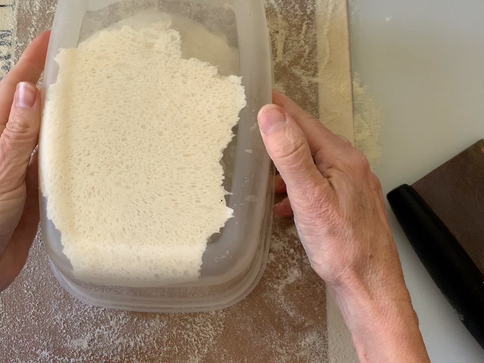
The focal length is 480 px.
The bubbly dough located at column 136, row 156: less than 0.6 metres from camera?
Yes
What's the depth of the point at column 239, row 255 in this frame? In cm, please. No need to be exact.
Approximately 30 centimetres.
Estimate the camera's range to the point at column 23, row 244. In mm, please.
Maybe 361 millimetres.
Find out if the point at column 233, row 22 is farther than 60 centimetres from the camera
No
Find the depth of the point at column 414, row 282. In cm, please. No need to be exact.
About 37 centimetres.
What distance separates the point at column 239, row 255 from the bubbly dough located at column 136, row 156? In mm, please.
About 91 millimetres.
